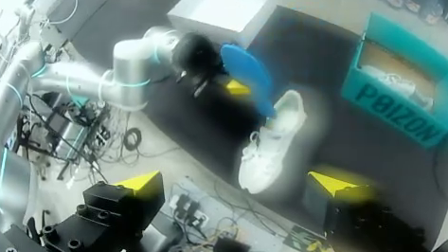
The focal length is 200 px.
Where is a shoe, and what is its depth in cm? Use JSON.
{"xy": [263, 156], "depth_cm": 47.2}
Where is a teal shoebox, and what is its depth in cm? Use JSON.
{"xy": [387, 48], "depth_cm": 59.2}
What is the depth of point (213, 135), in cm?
61.1
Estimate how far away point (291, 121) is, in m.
0.52
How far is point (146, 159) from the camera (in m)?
1.44
